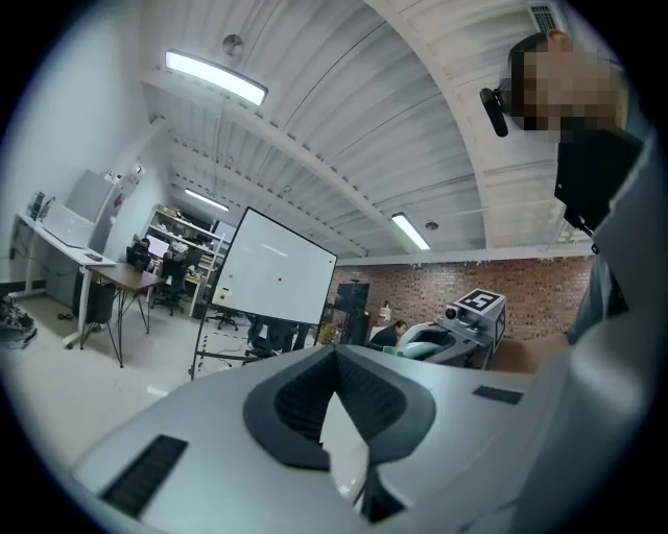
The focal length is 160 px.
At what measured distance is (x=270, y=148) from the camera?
2198 millimetres

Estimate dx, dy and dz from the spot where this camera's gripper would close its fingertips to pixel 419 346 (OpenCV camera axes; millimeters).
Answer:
(99, 59, 67)

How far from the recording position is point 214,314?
333.2 cm

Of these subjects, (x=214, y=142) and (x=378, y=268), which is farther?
(x=378, y=268)

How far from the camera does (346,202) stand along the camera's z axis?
3.269 m

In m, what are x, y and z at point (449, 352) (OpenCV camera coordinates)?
(0.139, 0.113, 0.154)

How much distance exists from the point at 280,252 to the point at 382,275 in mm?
3589

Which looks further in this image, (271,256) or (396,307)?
(396,307)

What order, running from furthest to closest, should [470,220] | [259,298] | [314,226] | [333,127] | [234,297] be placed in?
[314,226] > [470,220] > [333,127] > [259,298] > [234,297]

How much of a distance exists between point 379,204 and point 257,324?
3.026m

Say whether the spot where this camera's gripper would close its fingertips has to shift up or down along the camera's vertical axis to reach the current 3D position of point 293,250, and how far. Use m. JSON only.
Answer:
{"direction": "up", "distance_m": 0.171}

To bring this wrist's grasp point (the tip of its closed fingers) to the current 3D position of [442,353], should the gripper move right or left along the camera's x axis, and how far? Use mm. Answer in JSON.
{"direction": "right", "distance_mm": 121}

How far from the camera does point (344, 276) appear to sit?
18.791ft

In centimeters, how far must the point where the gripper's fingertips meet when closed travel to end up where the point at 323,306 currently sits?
203.4

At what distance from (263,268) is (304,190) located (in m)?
2.300

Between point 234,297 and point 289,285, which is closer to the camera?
point 234,297

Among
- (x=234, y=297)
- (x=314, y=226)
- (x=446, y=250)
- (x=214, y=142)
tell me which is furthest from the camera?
(x=314, y=226)

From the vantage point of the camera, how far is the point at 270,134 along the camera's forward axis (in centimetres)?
174.4

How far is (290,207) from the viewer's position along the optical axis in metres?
3.815

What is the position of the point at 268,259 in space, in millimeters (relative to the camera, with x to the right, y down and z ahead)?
(-705, -19, 1556)

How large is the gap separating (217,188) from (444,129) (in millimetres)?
5261

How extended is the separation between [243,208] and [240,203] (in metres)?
0.279

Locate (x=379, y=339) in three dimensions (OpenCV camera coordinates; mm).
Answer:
(713, 1318, 2425)

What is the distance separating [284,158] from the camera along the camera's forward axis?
2.374m

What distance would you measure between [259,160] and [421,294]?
4580mm

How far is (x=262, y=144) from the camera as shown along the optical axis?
2123 millimetres

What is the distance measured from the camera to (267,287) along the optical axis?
5.023 feet
